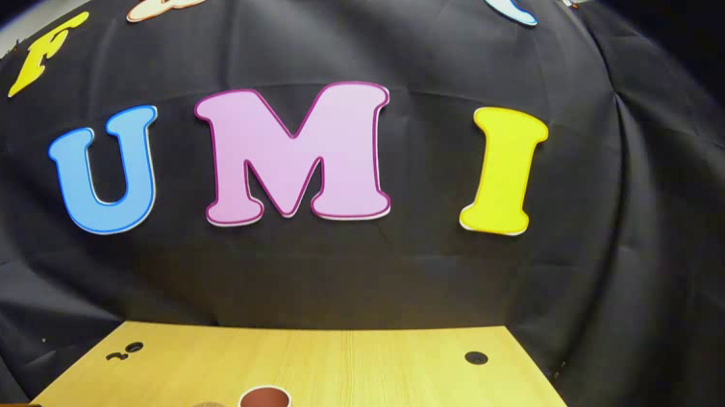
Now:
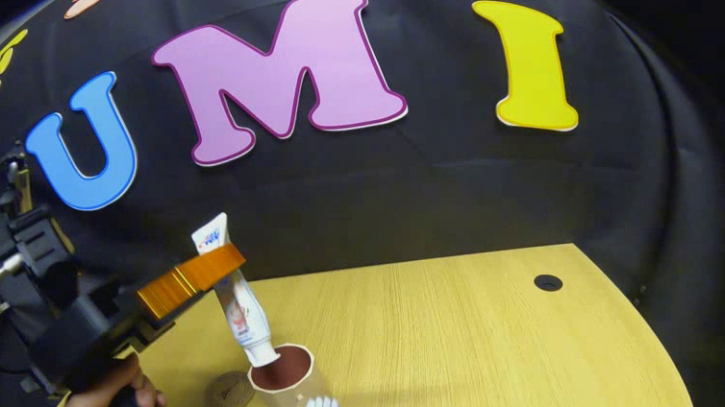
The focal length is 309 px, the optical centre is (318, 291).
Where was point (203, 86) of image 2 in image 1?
[232, 152]
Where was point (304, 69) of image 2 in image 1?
[318, 159]
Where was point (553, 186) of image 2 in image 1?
[494, 280]
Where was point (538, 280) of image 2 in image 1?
[468, 355]
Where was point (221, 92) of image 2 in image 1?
[246, 162]
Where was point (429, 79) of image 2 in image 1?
[415, 181]
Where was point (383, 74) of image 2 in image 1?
[379, 175]
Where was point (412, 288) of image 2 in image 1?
[364, 352]
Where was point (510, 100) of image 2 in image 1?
[473, 207]
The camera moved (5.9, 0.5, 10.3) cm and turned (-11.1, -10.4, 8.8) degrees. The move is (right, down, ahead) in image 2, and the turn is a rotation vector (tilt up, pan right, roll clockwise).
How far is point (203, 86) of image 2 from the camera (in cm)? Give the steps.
In image 1: (232, 152)
Lens distortion: too large to triangulate
Depth ≈ 35.5 cm
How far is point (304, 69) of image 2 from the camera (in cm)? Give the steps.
In image 1: (318, 159)
Lens distortion: too large to triangulate
Depth ≈ 33.3 cm
